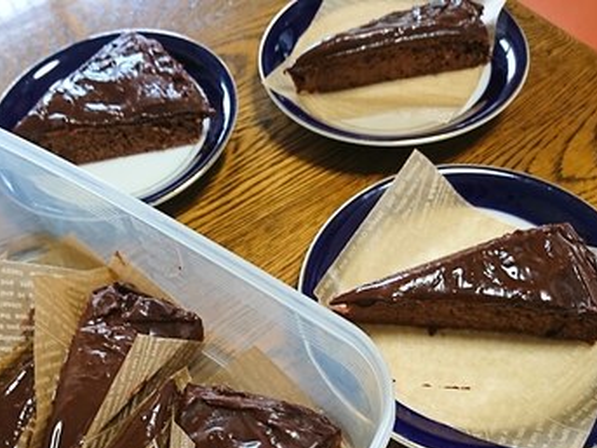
Q: What's the distance from my viewpoint to the blue rimmed plate located at (145, 166)?
A: I'd estimate 611mm.
Q: What's the distance from my viewpoint to the parchment paper liner located at (126, 380)?
A: I'd estimate 451mm.
Q: What's the distance from my viewpoint to the point at (44, 410)?
A: I'd estimate 454mm.
Q: What's the distance from my viewpoint to the triangular cake slice located at (496, 290)?
A: I'd estimate 529mm.
Q: What's the distance from my viewpoint to the point at (192, 319)?
A: I'd estimate 469mm.
Q: What's the distance from my viewpoint to the point at (408, 363)?
A: I'd estimate 516mm.
Q: What depth would a depth sensor at the camera report for the point at (100, 149)?
A: I'd estimate 616mm.
